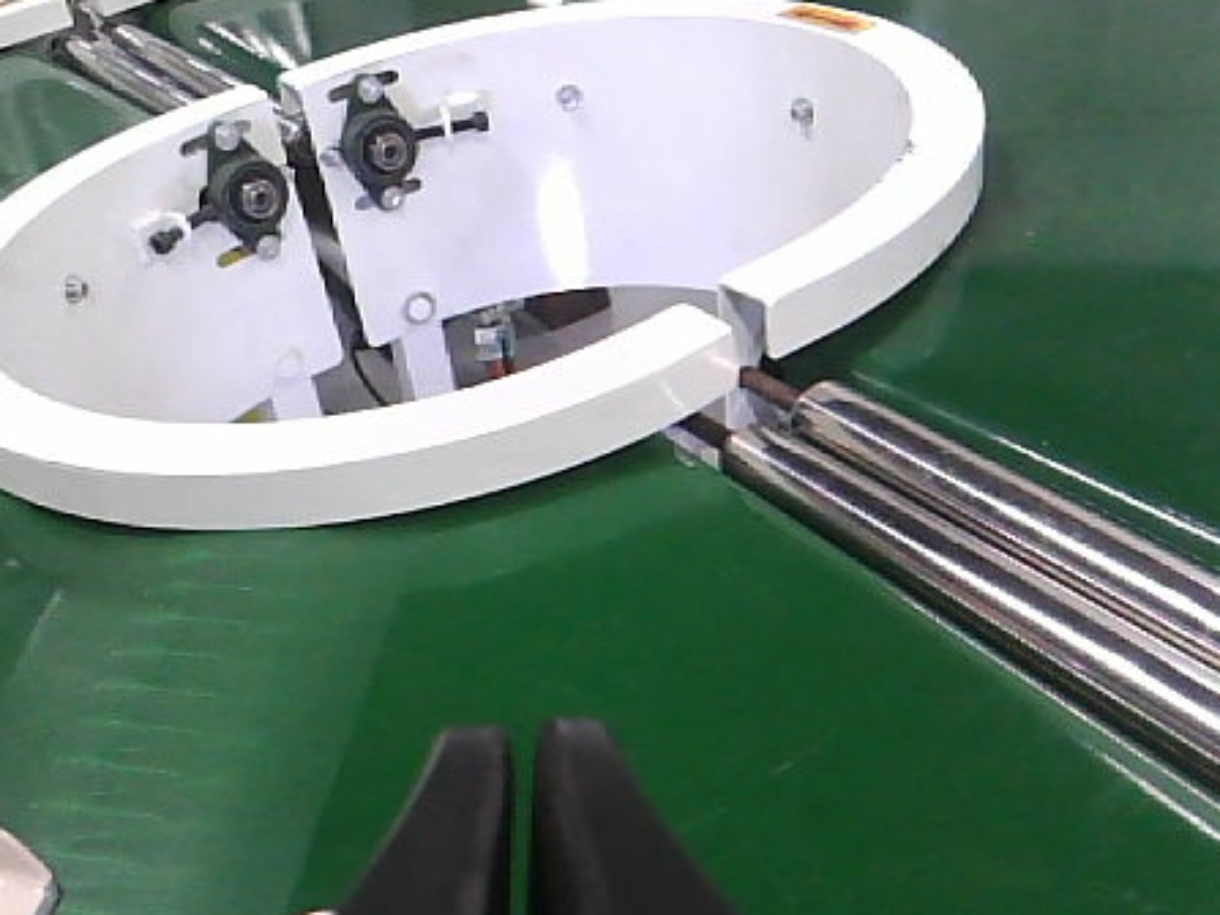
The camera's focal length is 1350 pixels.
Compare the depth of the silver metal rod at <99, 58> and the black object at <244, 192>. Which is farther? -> the silver metal rod
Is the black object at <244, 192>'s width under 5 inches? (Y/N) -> Y
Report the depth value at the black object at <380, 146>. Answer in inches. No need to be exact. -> 41 inches
